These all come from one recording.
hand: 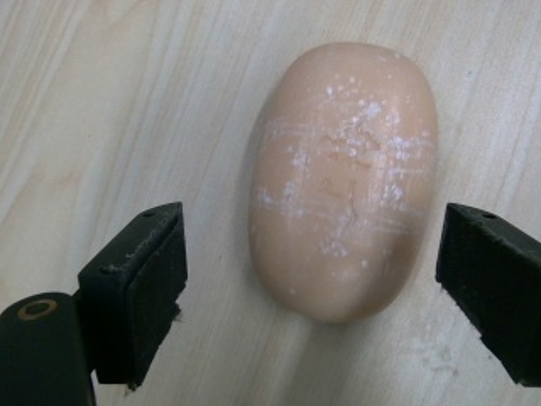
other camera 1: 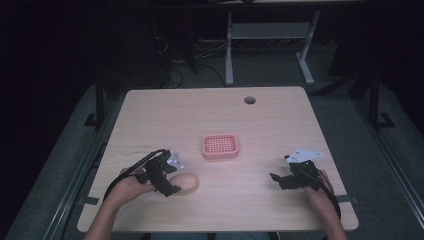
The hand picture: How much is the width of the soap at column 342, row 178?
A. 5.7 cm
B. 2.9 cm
A

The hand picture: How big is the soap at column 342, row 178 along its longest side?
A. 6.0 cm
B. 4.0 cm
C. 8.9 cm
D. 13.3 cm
C

